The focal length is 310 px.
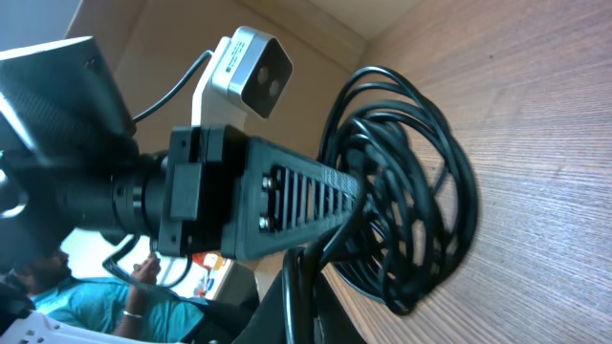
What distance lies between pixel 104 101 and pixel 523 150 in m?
0.334

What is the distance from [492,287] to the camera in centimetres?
25.1

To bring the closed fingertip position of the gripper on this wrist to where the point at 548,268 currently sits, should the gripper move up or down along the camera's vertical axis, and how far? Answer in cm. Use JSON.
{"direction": "down", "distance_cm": 3.5}

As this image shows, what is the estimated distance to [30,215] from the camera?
0.601ft

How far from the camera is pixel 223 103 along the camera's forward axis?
189 millimetres

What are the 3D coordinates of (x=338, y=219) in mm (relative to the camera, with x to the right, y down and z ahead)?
(18, 24, 159)

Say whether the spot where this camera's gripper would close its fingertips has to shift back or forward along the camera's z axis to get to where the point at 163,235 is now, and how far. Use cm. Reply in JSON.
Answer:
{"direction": "forward", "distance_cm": 4.7}

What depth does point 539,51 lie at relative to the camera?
31.7cm

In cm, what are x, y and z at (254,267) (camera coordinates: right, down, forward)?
(-14.6, 29.1, 94.3)

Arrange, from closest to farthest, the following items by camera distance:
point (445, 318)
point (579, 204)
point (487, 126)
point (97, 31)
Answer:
point (579, 204), point (445, 318), point (487, 126), point (97, 31)

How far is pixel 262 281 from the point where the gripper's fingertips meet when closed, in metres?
0.778

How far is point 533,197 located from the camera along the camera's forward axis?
0.255 m

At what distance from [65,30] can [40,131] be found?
918 millimetres

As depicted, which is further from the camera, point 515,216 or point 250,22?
point 250,22

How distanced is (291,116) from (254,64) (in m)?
0.759

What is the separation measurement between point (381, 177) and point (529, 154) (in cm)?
19.9

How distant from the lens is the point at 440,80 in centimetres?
46.9

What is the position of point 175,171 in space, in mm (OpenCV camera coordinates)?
(-60, 0, 146)

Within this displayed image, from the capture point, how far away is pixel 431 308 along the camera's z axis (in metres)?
0.295

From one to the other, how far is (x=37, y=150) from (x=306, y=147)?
79.9cm

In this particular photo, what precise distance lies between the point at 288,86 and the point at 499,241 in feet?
2.455

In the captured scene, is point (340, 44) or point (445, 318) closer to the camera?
point (445, 318)

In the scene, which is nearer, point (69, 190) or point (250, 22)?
point (69, 190)

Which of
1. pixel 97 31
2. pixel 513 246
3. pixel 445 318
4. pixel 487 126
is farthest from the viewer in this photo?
pixel 97 31

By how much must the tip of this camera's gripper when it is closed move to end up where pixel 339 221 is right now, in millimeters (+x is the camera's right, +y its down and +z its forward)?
(19, -10, 63)

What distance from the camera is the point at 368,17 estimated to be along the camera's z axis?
83.4 cm

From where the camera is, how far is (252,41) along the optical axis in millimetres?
178
